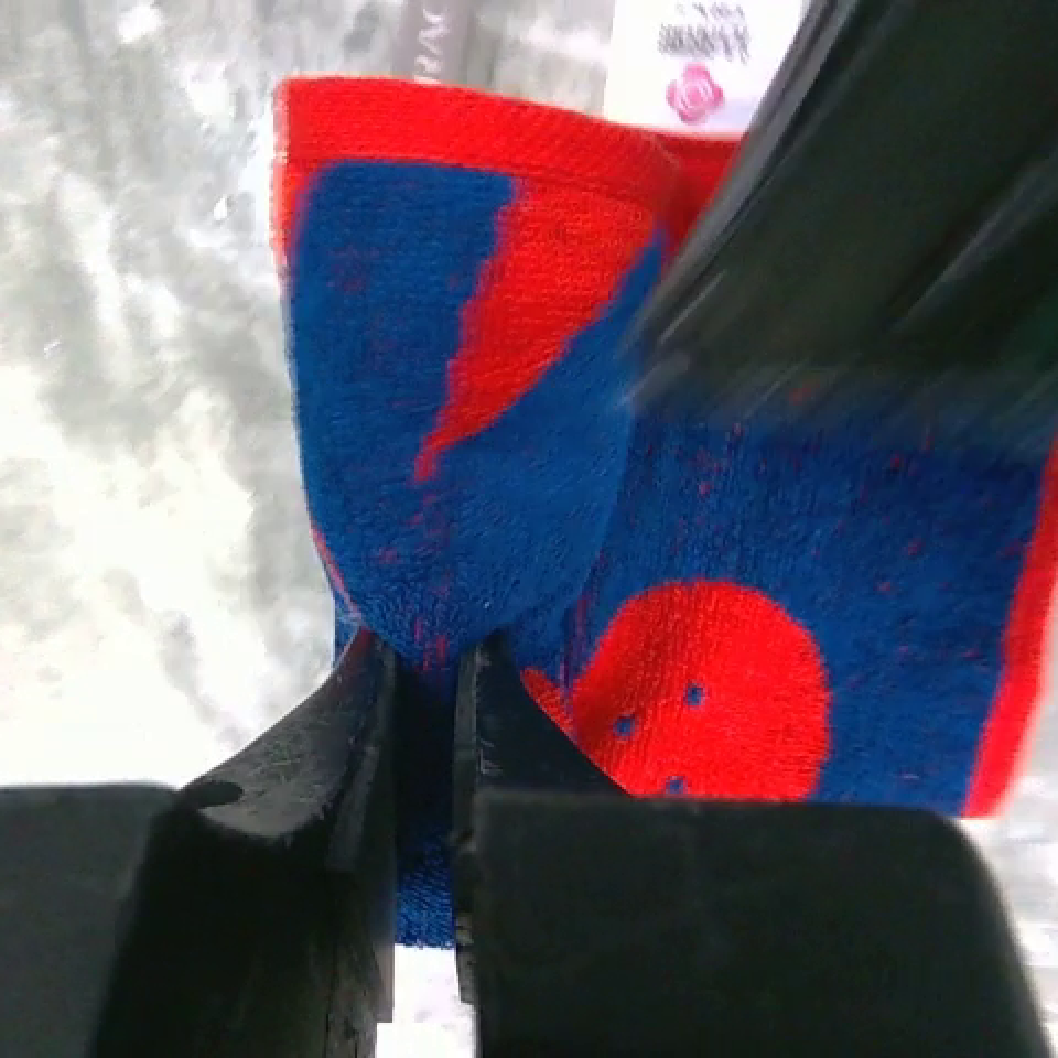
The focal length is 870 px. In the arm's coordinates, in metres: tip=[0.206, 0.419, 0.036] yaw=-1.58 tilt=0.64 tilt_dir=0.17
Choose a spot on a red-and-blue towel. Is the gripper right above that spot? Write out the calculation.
Red-and-blue towel: pixel (761, 611)
Spot straight below the gripper: (457, 589)
Error right in the picture ≈ 0.057 m
Error up in the picture ≈ 0.002 m
Picture right, in the arm's axes = (cos(yaw), sin(yaw)) = (cos(-1.58), sin(-1.58)) = (-0.009, -1.000)
Picture up, in the arm's axes = (-sin(yaw), cos(yaw)) = (1.000, -0.009)
Move = error right × picture right + error up × picture up = 0.057 × (-0.009, -1.000) + 0.002 × (1.000, -0.009) = (0.001, -0.057) m
Target = tip + move = (0.206, 0.419) + (0.001, -0.057) = (0.207, 0.362) m
Distance to move = √(0.001² + (-0.057)²) = 0.057 m
Lined up (within 0.02 m)? 0.057 ≥ 0.02, so no
